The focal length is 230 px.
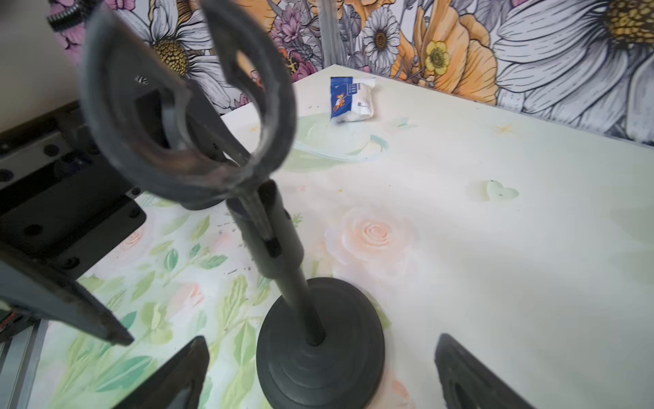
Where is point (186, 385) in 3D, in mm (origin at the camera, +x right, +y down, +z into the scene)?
(-46, 54, 78)

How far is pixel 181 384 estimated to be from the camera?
7.5 centimetres

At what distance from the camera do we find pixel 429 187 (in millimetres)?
305

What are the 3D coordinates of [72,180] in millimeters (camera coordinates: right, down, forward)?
(-137, -17, 126)

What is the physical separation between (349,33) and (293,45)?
16.1 centimetres

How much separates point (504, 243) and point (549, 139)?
0.652 feet

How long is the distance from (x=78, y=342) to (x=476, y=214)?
0.466m

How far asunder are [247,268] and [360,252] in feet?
0.438

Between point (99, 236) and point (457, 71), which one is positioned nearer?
point (99, 236)

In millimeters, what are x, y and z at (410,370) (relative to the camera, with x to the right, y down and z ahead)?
(70, 115, 181)

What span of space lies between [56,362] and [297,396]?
27.2cm

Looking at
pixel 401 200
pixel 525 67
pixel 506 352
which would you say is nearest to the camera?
pixel 506 352

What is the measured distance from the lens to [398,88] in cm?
50.6

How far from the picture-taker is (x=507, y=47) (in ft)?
1.238

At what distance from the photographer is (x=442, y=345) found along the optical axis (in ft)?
0.286

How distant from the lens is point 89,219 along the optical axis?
0.137 meters

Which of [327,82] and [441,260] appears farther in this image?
[327,82]

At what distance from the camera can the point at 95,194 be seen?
0.136 metres

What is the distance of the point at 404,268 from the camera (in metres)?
0.237

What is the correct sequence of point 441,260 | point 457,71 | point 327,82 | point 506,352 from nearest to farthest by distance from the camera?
point 506,352 → point 441,260 → point 457,71 → point 327,82

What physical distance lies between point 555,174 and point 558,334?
19.5 cm

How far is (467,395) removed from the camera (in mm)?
74

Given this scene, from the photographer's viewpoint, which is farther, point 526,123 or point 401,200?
point 526,123
